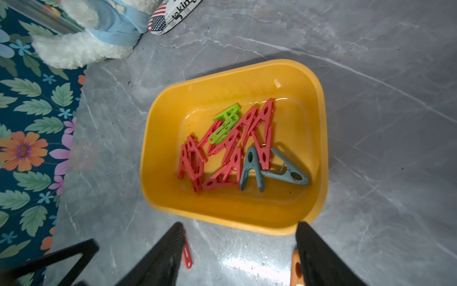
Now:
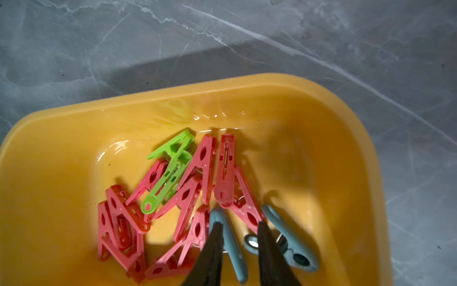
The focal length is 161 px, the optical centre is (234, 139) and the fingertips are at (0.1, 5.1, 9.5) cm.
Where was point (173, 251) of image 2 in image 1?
[220, 171]
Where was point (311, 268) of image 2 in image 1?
[303, 181]
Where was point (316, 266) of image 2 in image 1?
[306, 179]
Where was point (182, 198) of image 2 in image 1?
[228, 140]
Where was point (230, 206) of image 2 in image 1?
[257, 146]
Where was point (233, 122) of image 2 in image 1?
[263, 97]
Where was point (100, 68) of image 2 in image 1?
[189, 74]
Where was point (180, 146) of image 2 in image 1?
[232, 112]
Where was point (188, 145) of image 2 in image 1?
[236, 112]
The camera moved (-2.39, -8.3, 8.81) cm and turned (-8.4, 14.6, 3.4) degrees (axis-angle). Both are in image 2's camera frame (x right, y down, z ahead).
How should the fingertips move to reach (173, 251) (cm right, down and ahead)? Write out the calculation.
In image 1: (220, 171)
Lens distortion: small
With the camera's turn undone = (220, 171) rotated by (8.4, -14.6, -3.4) degrees = (179, 150)
Shift in y = 150 - 251 = -101 px
Pixels from centre = 150 - 139 = 11 px
Depth = (focal length · move down - pixels from centre · move ahead) / shift = (161 · (-8.3) - 11 · 8.81) / (-101) = (-1336.3 - 96.91) / (-101) = -1433.21 / (-101) = 14.2 cm
Right of the camera ≈ -5.4 cm
Down from the camera ≈ 9.2 cm
Offset = (right, down, depth) - fingertips = (-5.4, 9.2, 14.2) - (0.1, 5.1, 9.5) = (-5.5, 4.1, 4.7) cm
Between the fingers? no
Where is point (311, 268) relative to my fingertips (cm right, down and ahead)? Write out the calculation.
In image 1: (303, 181)
Lens distortion: small
With the camera's turn undone = (303, 181) rotated by (8.4, -14.6, -3.4) degrees = (259, 152)
Shift in y = 152 - 268 = -116 px
Pixels from centre = 152 - 139 = 13 px
Depth = (focal length · move down - pixels from centre · move ahead) / shift = (161 · (-8.3) - 13 · 8.81) / (-116) = (-1336.3 - 114.53) / (-116) = -1450.83 / (-116) = 12.5 cm
Right of the camera ≈ 6.1 cm
Down from the camera ≈ 9.4 cm
Offset = (right, down, depth) - fingertips = (6.1, 9.4, 12.5) - (0.1, 5.1, 9.5) = (6.0, 4.3, 3.0) cm
Between the fingers? no
